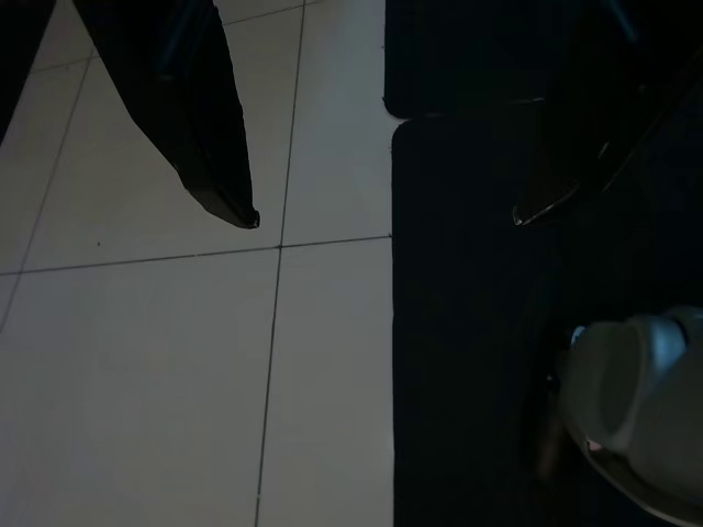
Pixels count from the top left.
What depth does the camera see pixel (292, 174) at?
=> 49.1 cm
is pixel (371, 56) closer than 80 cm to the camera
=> yes
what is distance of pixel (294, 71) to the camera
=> 56.4 cm
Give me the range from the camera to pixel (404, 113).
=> 47.2 cm
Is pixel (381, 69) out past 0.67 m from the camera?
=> no
